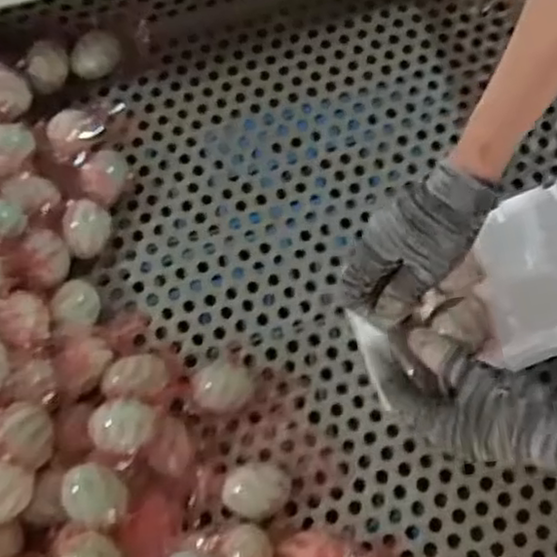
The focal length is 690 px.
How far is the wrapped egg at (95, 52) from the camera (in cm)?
76.6
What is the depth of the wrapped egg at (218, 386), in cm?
64.6
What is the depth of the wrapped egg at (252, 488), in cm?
62.2
